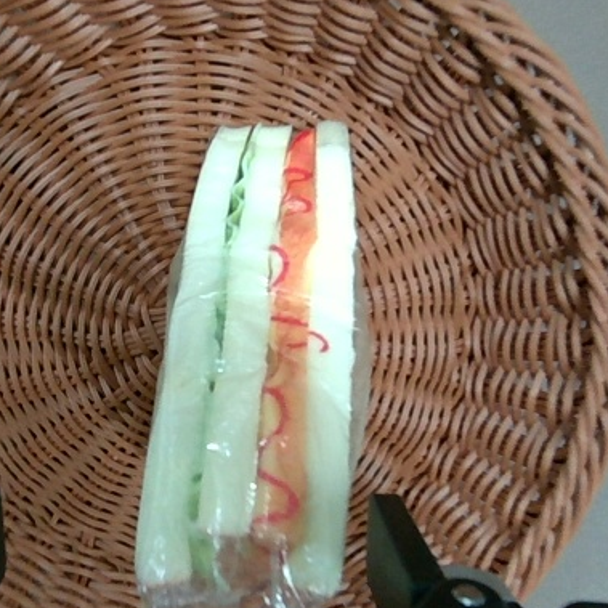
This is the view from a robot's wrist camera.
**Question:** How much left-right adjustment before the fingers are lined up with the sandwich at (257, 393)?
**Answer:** right: 0.7 inches

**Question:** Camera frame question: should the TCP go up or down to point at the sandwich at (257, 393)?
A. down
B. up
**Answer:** B.

